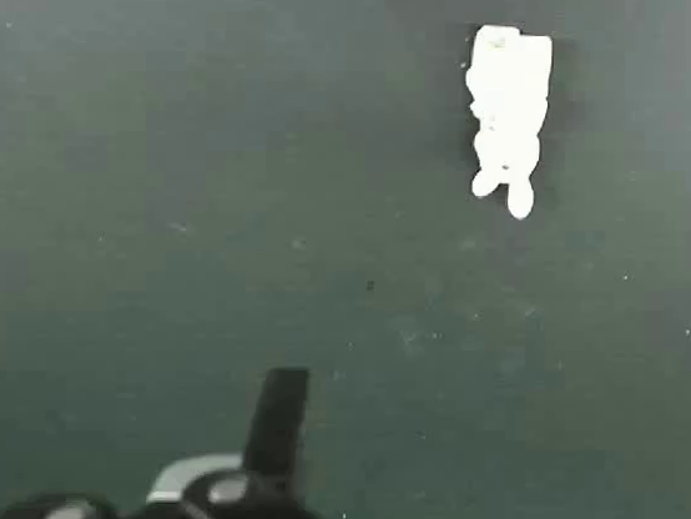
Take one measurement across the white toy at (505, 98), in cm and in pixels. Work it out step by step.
Physical size ≈ 8.1 cm
Edges: (497, 188), (513, 26)
Apparent size = √((513 − 497)² + (188 − 26)²) = 163 px
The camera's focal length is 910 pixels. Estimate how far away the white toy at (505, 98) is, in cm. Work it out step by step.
Distance = focal length × physical size ÷ apparent size = 910 × 8.1 ÷ 163 = 45.2 cm
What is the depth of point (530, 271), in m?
0.541
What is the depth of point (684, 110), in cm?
47.4
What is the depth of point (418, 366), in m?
0.591
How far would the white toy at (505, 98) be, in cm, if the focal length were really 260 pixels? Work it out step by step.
Distance = focal length × physical size ÷ apparent size = 260 × 8.1 ÷ 163 = 12.9 cm
